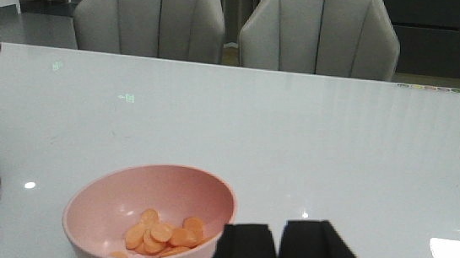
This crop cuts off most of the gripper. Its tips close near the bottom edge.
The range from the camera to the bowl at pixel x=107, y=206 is 363 mm.
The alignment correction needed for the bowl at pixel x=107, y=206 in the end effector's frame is 144 mm to the left and 111 mm down.
